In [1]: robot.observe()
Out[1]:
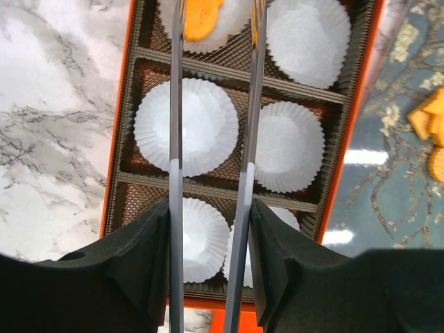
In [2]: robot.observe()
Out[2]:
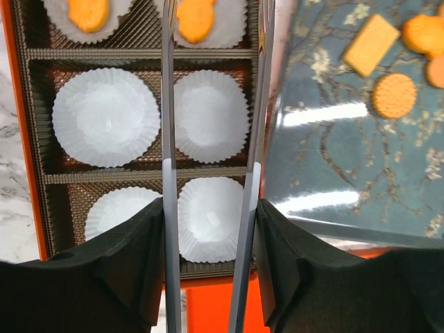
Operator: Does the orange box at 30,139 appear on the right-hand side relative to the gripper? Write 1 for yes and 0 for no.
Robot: 0
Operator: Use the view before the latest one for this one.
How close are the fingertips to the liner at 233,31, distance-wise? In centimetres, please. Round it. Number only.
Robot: 17
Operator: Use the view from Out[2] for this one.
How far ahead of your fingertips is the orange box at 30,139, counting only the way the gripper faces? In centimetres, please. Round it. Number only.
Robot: 8
